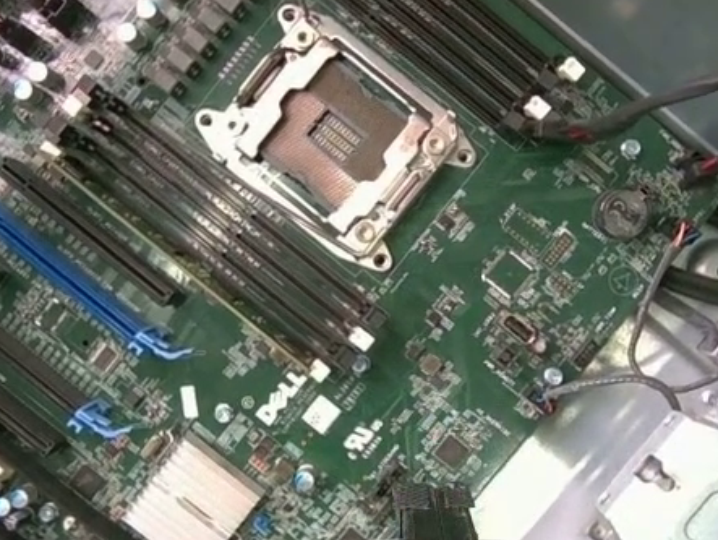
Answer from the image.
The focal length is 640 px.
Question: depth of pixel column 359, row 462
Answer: 10.6 in

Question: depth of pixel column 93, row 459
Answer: 11.0 in

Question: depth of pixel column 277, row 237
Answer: 10.7 in

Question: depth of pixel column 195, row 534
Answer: 10.4 in

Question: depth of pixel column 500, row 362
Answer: 10.3 in

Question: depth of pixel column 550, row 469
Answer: 11.0 in

